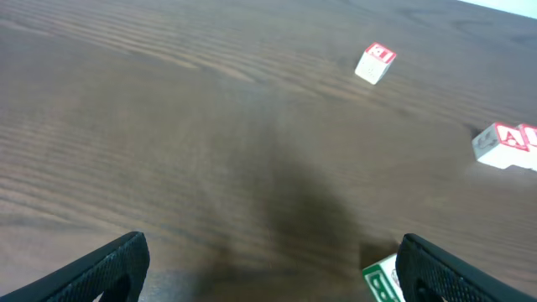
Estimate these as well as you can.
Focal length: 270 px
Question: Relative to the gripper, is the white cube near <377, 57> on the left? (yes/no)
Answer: no

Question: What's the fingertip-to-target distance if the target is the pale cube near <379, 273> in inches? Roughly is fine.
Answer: 5 inches

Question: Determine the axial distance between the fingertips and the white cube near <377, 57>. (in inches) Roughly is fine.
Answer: 10 inches

